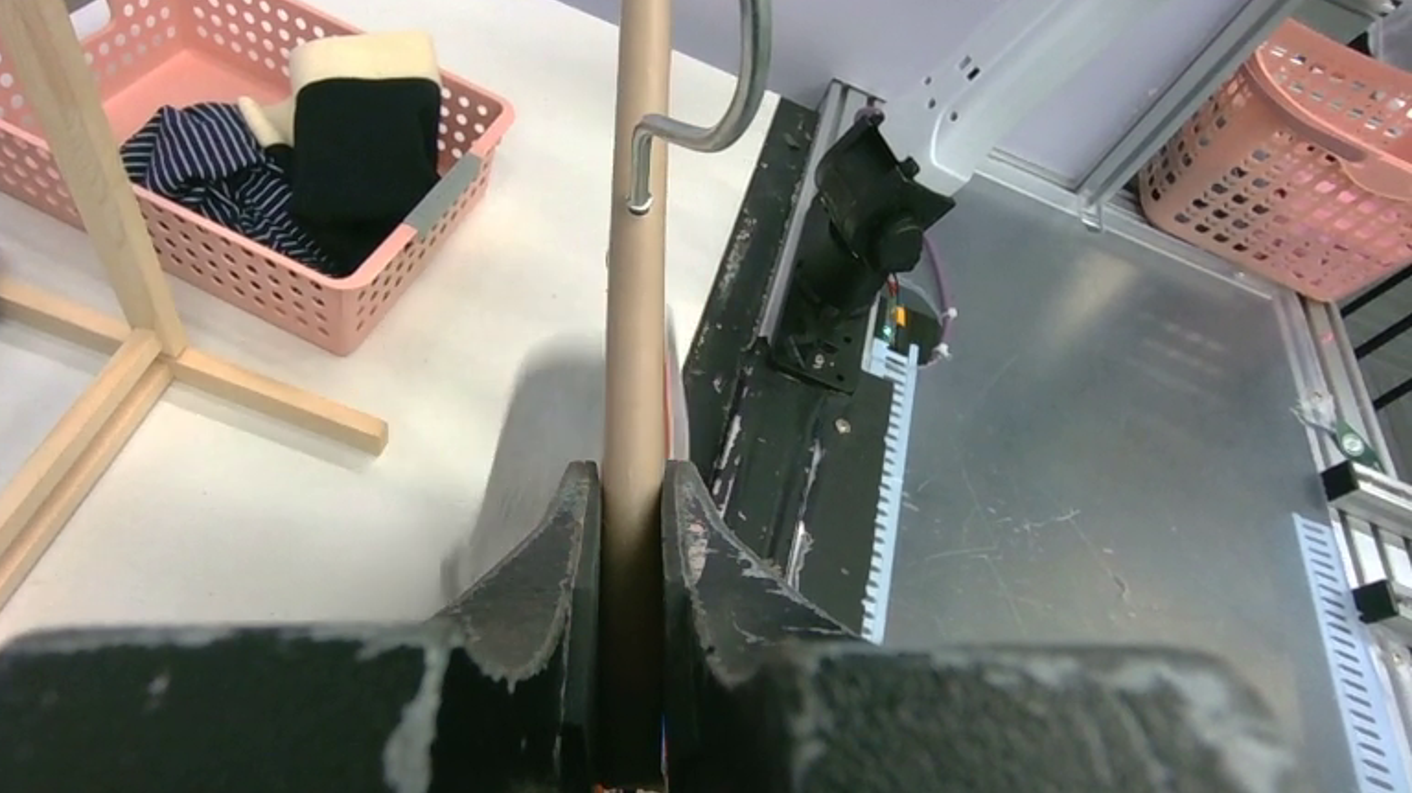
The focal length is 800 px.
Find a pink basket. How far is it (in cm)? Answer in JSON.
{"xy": [1278, 181], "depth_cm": 74.2}
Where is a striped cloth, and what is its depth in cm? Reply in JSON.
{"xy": [194, 159], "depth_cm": 48.8}
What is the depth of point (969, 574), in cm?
53.5
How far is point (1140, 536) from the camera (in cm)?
59.2
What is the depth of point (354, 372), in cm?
50.5
